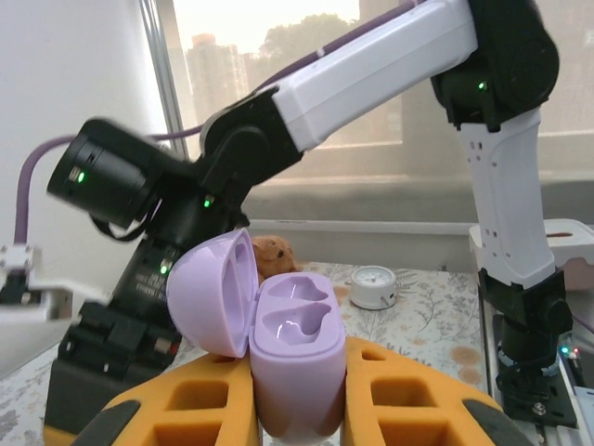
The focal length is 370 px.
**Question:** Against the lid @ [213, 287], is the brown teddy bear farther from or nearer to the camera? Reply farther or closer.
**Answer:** Farther.

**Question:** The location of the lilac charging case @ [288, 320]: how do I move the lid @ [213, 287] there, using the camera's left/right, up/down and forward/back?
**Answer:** Right by 14 millimeters / down by 8 millimeters / forward by 6 millimeters.

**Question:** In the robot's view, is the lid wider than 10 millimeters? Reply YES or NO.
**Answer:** YES.

